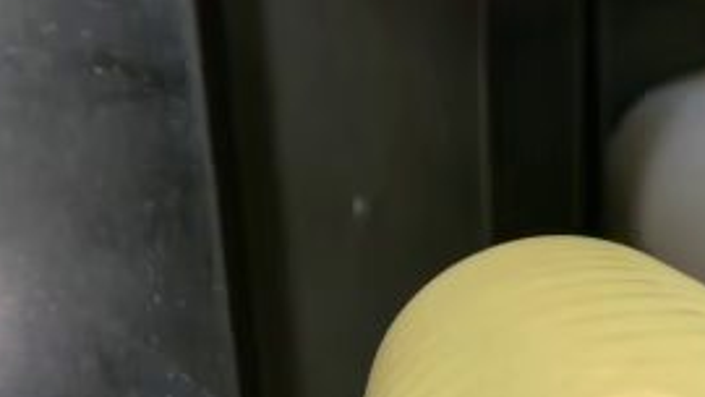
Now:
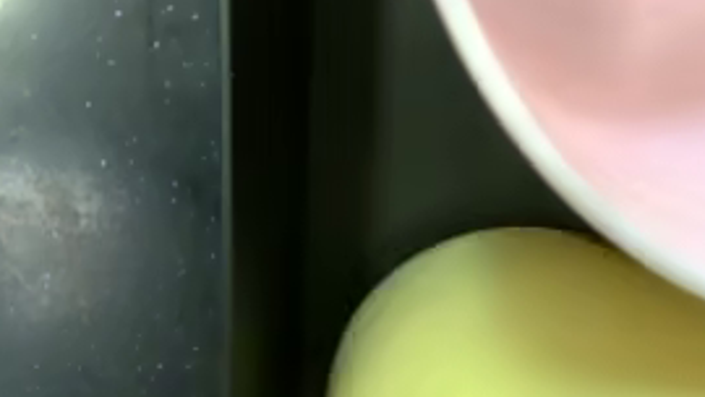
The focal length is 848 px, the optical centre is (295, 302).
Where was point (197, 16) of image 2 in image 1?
out of view
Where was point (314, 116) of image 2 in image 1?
[227, 27]
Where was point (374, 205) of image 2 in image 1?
[272, 79]
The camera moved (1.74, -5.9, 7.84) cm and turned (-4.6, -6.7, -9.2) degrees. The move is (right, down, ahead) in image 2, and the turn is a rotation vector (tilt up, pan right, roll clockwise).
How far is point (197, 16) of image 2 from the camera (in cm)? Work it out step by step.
Match in image 1: out of view, so can't triangulate
Estimated depth ≈ 13.2 cm
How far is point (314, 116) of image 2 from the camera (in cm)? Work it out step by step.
Match in image 1: (227, 27)
Lens distortion: small
With the camera's turn undone = (227, 27) rotated by (4.6, 6.7, 9.2) degrees = (377, -50)
Disparity in y = -50 − 116 = -166 px
Pixels from centre = -50 − 302 = -352 px
Depth = (focal length × move down − pixels from centre × move ahead) ÷ disparity = (848 × (-5.9) − (-352) × 7.84) ÷ (-166) = (-5003.2 − (-2759.68)) ÷ (-166) = -2243.52 ÷ (-166) = 13.5 cm
